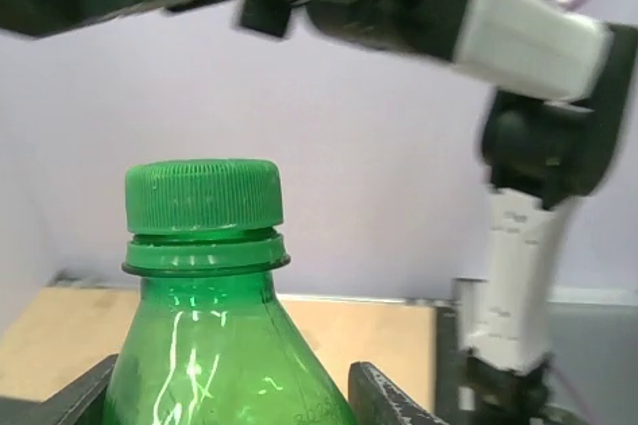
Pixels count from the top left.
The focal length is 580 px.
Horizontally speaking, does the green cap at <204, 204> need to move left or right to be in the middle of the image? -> right
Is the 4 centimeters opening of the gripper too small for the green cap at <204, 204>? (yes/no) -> no
